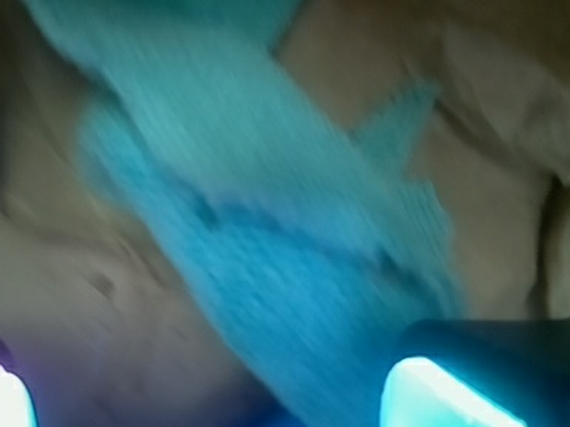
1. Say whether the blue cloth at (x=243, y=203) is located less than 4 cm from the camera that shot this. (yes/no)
no
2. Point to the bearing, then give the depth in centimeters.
I can't see the bearing here.
